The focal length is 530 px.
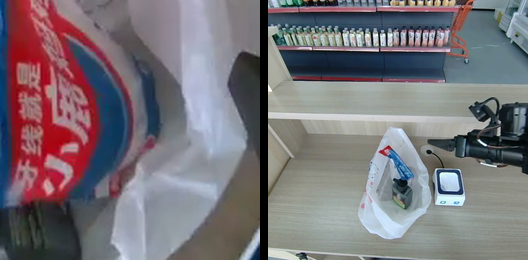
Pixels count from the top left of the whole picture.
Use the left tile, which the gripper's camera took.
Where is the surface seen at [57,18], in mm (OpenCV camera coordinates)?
(-38, -59, 280)

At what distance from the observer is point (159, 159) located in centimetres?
28.6

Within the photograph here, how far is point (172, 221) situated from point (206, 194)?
0.025 m

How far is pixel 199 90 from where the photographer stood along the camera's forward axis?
11.60 inches

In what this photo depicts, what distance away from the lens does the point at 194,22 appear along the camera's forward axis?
0.939 feet

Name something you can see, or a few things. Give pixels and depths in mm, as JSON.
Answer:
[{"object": "bottle", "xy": [20, 239], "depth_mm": 288}, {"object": "bag", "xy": [190, 23], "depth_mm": 285}, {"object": "packet", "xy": [20, 80], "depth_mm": 248}]

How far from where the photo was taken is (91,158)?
0.942 feet

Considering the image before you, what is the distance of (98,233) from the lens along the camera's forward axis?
1.121 ft

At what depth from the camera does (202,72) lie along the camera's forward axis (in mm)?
294

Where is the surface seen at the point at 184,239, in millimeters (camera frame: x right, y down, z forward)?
(27, 59, 307)

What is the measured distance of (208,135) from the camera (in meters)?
0.300

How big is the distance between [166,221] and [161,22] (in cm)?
10.7

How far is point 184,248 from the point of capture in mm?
333

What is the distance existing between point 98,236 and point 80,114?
0.325 feet

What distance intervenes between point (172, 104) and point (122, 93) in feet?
0.150
